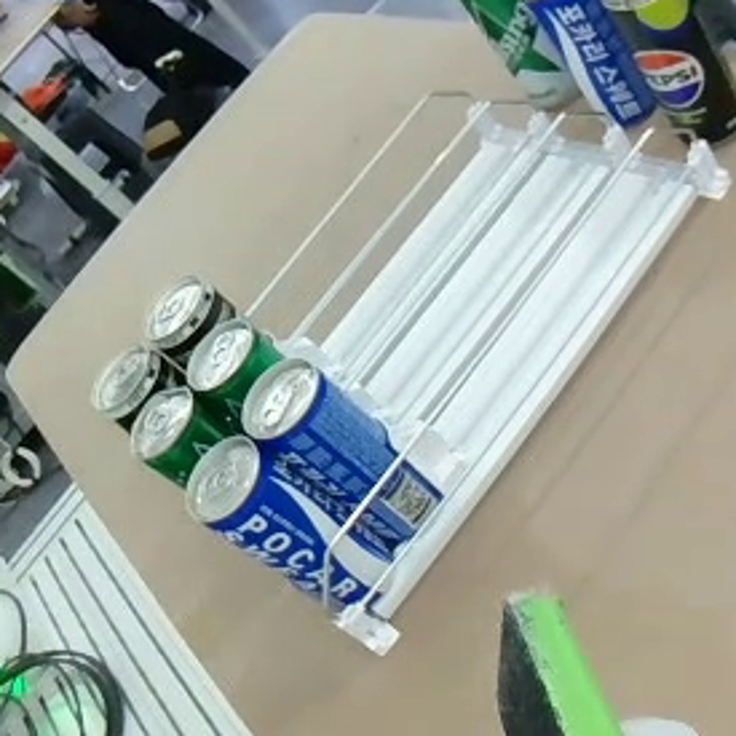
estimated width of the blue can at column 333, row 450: 0.055 meters
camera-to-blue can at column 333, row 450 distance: 0.522 meters
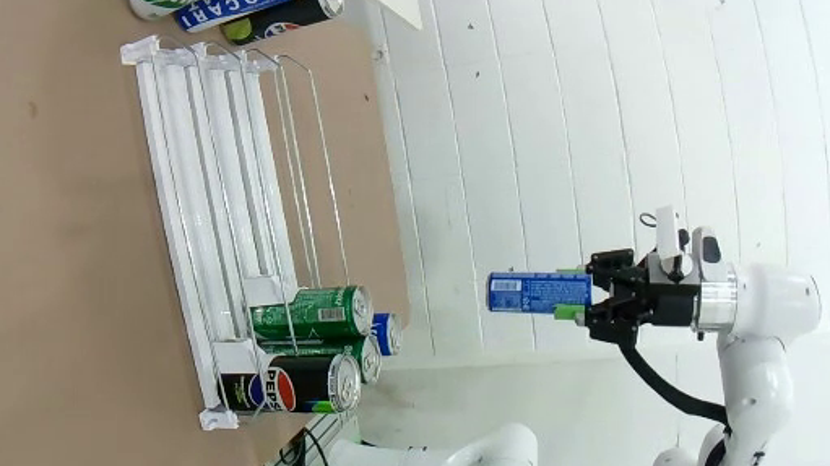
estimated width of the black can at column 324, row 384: 0.052 meters
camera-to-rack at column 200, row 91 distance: 0.573 meters
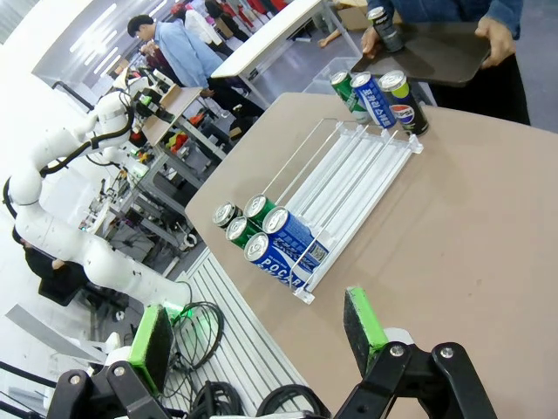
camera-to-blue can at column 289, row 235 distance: 0.513 meters
